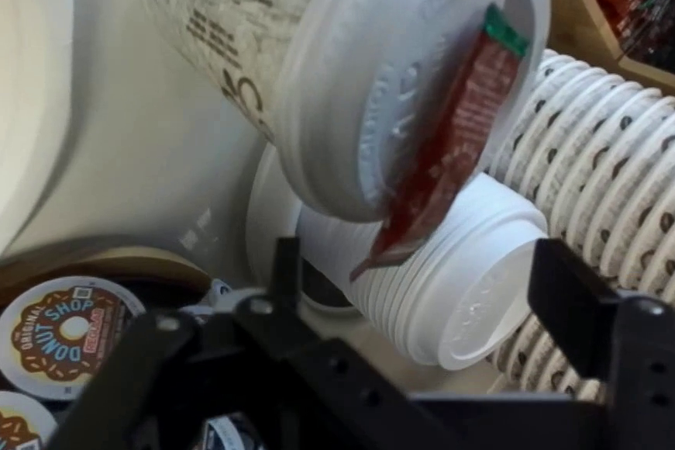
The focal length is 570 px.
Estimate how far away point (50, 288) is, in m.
0.206
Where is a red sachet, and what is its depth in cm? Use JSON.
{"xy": [445, 146], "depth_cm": 14.6}
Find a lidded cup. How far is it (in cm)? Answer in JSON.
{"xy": [267, 32], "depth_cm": 14.4}
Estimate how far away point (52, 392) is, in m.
0.179
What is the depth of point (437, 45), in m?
0.134
